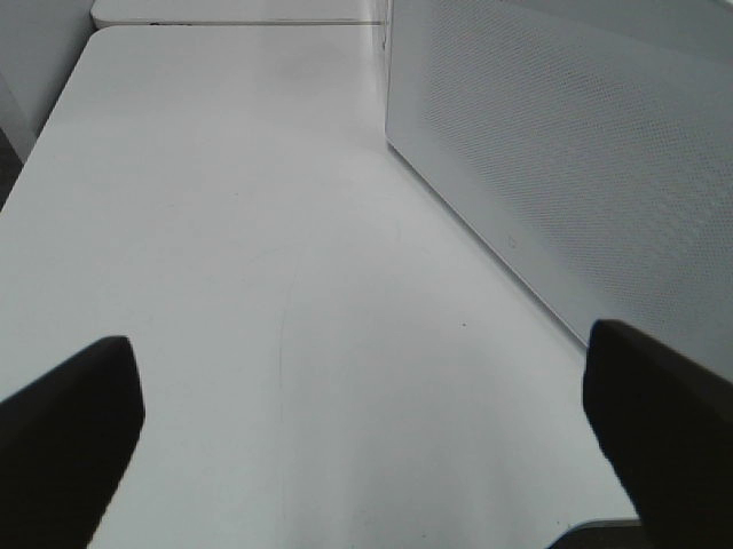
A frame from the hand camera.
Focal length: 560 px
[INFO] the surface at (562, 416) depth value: 37.2 cm.
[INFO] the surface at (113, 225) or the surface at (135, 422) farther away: The surface at (113, 225).
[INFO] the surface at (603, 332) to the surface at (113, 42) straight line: 69.7 cm.
